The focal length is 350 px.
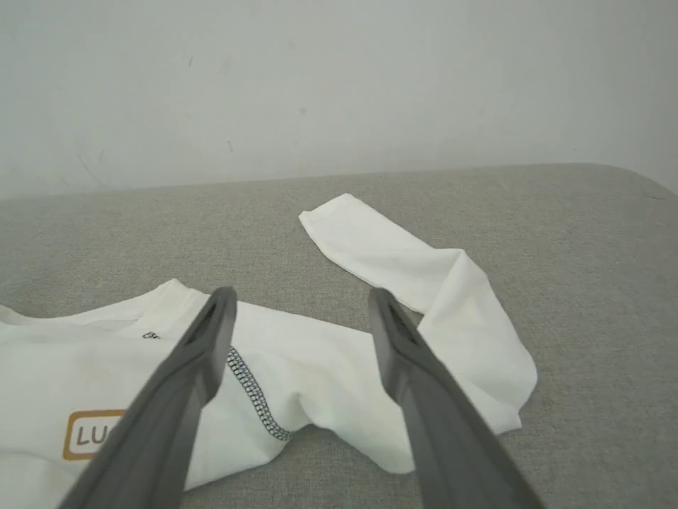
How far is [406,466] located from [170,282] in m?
0.201

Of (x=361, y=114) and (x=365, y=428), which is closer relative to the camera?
(x=365, y=428)

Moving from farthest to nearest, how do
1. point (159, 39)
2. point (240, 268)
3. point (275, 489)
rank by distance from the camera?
point (159, 39) > point (240, 268) > point (275, 489)

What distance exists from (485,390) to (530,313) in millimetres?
87

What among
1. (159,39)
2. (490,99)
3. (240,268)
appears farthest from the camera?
(490,99)

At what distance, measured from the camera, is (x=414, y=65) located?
0.498 meters

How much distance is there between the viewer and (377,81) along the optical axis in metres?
0.510

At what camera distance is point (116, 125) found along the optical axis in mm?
523

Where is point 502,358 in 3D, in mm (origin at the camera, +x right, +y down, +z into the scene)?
(91, 59, 205)

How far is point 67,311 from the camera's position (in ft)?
0.842

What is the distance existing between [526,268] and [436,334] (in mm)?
129

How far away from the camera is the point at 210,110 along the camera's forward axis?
1.703 ft

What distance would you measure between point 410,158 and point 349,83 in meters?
0.162

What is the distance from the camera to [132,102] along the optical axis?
501 mm

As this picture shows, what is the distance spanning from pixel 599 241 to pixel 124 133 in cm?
64.2

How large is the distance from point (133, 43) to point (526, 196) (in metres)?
0.539

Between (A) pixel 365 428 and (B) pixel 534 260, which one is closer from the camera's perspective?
(A) pixel 365 428

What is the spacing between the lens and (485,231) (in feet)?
1.104

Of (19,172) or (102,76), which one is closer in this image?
(102,76)

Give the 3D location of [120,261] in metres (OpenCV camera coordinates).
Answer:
(-0.203, 0.006, 0.304)

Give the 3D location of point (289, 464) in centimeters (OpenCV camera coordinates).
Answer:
(-2.7, 11.2, 18.2)

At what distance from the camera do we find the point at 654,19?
1.556 ft

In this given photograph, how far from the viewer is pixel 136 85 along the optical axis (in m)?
0.486
